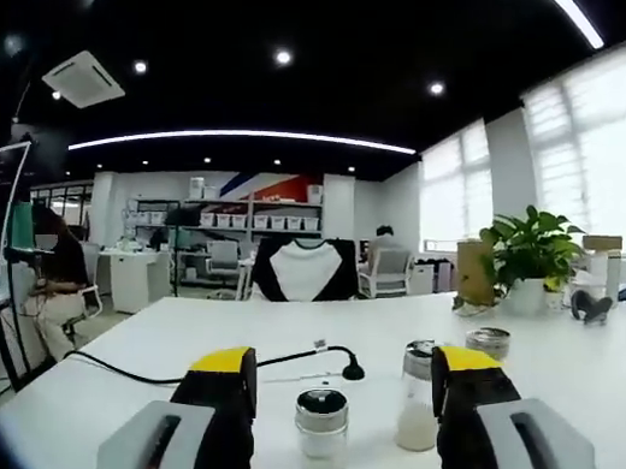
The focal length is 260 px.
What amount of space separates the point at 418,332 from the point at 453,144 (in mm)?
3496

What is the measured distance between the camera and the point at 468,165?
2.83 metres

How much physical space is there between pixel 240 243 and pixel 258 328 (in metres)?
4.46

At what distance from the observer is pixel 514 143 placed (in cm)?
196.5

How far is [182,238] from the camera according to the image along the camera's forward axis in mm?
3342

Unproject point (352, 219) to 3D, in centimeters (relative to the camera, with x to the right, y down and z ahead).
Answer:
(81.0, -31.5, 522.1)

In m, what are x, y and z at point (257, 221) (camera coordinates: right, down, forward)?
(-1.099, -0.247, 4.878)

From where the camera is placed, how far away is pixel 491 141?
2316 millimetres

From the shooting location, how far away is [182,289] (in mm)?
4251

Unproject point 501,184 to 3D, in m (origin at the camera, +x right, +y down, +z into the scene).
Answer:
(2.081, -0.580, 2.219)

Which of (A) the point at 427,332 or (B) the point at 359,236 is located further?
(B) the point at 359,236

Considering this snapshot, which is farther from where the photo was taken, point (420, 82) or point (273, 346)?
point (420, 82)

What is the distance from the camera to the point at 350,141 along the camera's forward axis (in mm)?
3598

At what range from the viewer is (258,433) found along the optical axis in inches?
8.70

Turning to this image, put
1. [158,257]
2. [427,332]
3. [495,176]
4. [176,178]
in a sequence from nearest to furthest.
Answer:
[427,332]
[495,176]
[158,257]
[176,178]

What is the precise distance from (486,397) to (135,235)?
581.0cm

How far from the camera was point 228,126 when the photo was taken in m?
3.82

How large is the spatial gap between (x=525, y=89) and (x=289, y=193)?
15.031 ft

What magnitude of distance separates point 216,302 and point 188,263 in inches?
177.58

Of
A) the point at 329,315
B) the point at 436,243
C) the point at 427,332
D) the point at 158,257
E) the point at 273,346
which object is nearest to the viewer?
the point at 273,346

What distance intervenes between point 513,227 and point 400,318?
0.48m

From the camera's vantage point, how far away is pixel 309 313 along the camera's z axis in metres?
0.80

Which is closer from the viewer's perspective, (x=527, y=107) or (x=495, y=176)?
(x=527, y=107)
